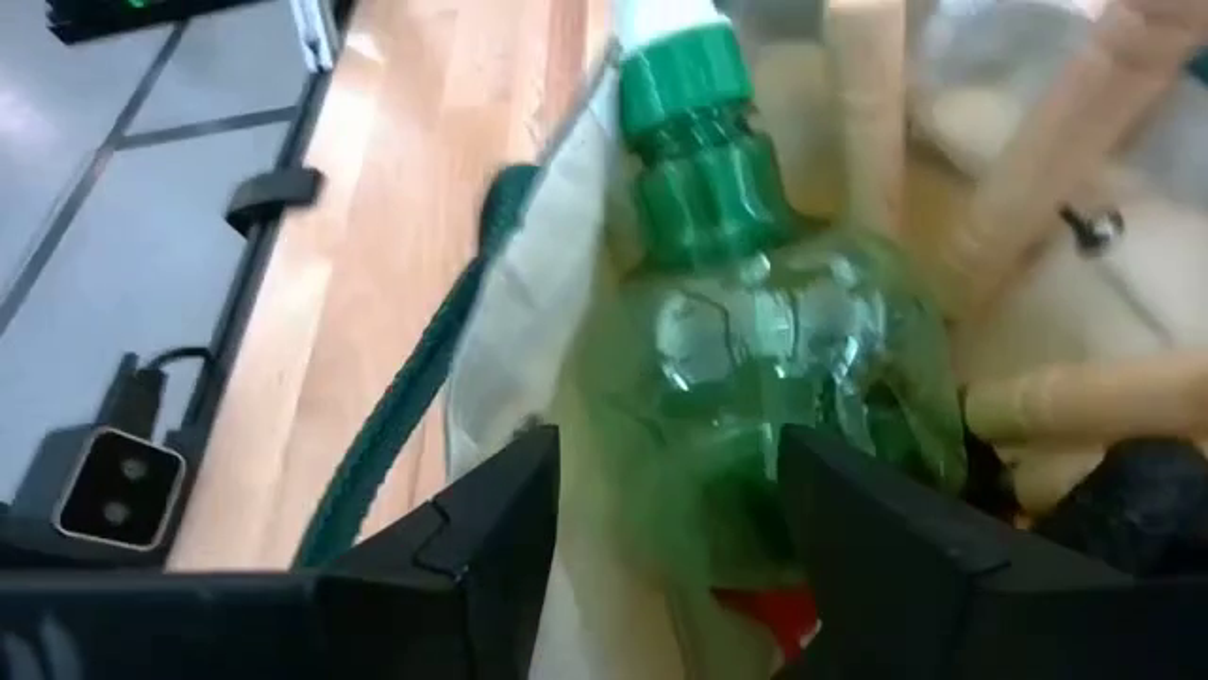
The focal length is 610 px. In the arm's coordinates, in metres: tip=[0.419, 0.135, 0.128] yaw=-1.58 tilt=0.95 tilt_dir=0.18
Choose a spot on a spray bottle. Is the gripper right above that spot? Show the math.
Spray bottle: at (774, 359)
Where the gripper would land: (672, 460)
Error right in the picture ≈ 0.021 m
Error up in the picture ≈ 0.015 m
Picture right, in the arm's axes = (cos(yaw), sin(yaw)) = (cos(-1.58), sin(-1.58)) = (-0.009, -1.000)
Picture up, in the arm's axes = (-sin(yaw), cos(yaw)) = (1.000, -0.009)
Move = error right × picture right + error up × picture up = 0.021 × (-0.009, -1.000) + 0.015 × (1.000, -0.009) = (0.015, -0.021) m
Goal = tip + move = (0.419, 0.135) + (0.015, -0.021) = (0.434, 0.114) m
Length of the move = √(0.015² + (-0.021)²) = 0.026 m
Lined up (within 0.02 m)? 0.026 ≥ 0.02, so no
